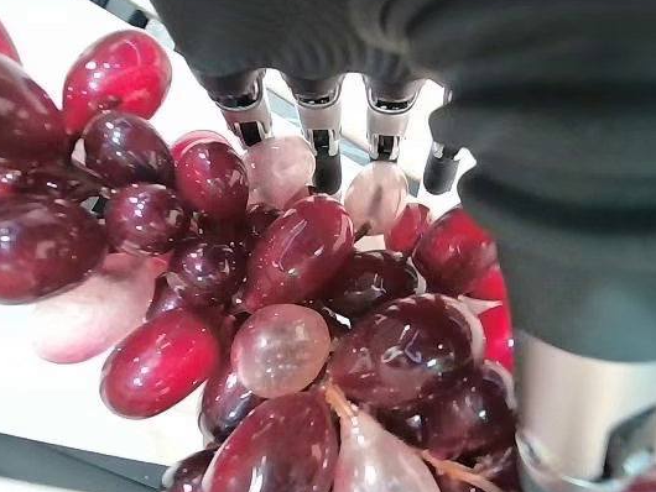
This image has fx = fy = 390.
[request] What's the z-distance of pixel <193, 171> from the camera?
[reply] roughly 11.6 centimetres
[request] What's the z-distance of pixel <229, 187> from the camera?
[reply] roughly 11.7 centimetres
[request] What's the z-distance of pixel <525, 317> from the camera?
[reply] roughly 6.4 centimetres
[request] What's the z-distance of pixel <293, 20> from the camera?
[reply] roughly 6.7 centimetres
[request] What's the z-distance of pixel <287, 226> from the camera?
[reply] roughly 10.1 centimetres
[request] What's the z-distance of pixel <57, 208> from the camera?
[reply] roughly 10.5 centimetres
